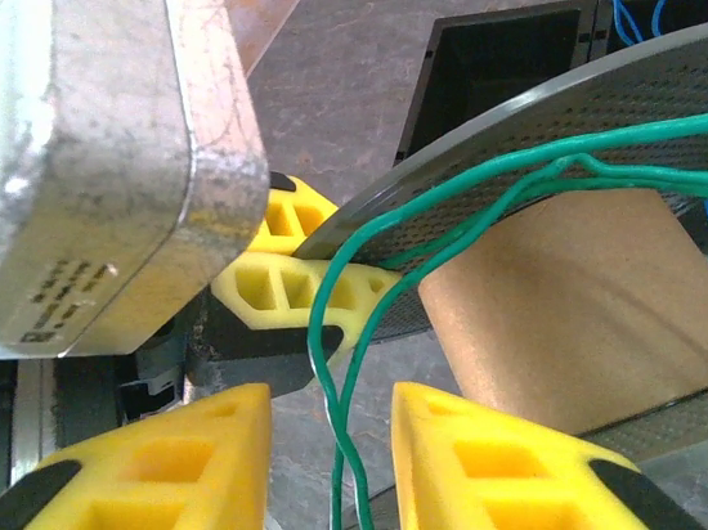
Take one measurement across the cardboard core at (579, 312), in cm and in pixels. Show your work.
Physical span ~ 7.8 cm
Endpoints: (452, 366), (704, 261)
Span in the image = sqrt((704 - 452)**2 + (366 - 261)**2) = 273 px
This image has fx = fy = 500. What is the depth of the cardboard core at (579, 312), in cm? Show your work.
Depth = focal length * physical span / span in the image = 500 * 7.8 / 273 = 14.3 cm
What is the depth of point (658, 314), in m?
0.130
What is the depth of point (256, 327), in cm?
11.1
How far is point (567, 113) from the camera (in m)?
0.105
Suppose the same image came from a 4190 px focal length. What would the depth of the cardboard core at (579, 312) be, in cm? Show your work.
Depth = focal length * physical span / span in the image = 4190 * 7.8 / 273 = 119.7 cm
